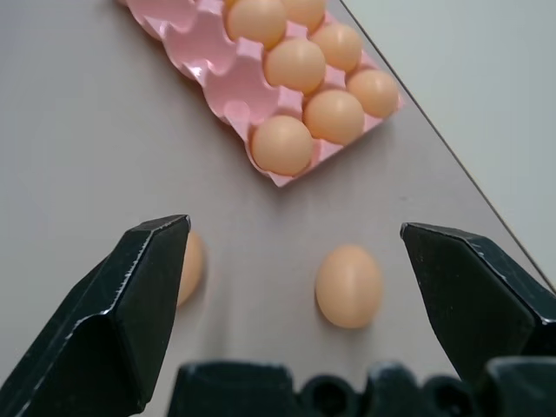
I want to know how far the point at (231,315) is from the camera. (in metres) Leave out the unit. 0.187
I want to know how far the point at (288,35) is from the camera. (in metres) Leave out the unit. 0.244
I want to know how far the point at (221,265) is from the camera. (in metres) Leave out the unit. 0.197
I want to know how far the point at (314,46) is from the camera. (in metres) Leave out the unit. 0.228
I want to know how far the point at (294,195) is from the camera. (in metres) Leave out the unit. 0.230
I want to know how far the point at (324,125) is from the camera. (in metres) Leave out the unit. 0.221
